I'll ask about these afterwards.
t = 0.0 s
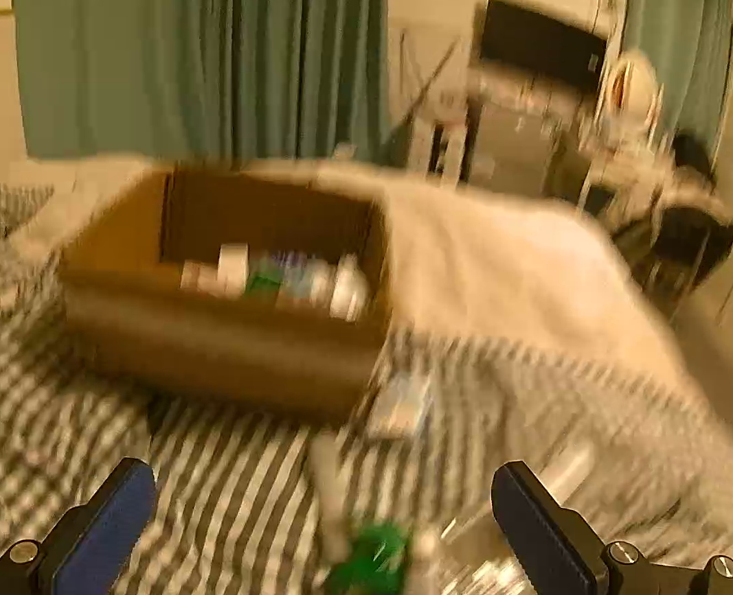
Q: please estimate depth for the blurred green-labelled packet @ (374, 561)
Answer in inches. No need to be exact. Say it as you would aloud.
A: ten inches
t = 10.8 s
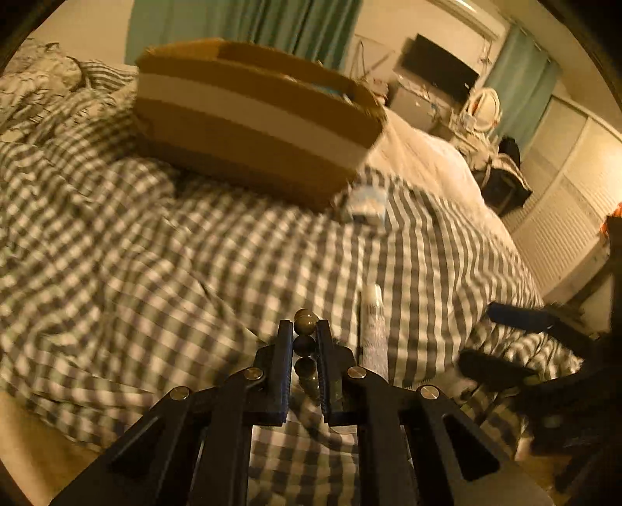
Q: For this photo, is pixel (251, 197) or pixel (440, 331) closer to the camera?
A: pixel (440, 331)
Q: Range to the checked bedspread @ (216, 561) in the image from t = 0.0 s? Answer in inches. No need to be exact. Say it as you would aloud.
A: ten inches
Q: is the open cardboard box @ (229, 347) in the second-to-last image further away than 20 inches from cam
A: no
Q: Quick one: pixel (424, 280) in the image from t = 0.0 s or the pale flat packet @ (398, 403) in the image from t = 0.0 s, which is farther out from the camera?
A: pixel (424, 280) in the image from t = 0.0 s
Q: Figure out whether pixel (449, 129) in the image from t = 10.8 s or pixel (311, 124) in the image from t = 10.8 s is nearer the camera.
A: pixel (311, 124) in the image from t = 10.8 s
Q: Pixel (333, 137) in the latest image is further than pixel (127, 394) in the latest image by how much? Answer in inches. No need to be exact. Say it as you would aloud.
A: four inches
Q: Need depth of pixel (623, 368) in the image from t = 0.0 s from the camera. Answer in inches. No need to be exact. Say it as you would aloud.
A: eighteen inches
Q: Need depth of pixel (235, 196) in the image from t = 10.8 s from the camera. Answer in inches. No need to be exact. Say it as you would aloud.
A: ten inches
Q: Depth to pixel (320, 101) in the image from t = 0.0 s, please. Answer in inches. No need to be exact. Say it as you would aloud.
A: ninety-one inches
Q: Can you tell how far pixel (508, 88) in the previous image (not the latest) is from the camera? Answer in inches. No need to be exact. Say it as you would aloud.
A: eighty-three inches
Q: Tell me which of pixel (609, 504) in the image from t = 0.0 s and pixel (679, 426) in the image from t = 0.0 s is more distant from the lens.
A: pixel (679, 426) in the image from t = 0.0 s
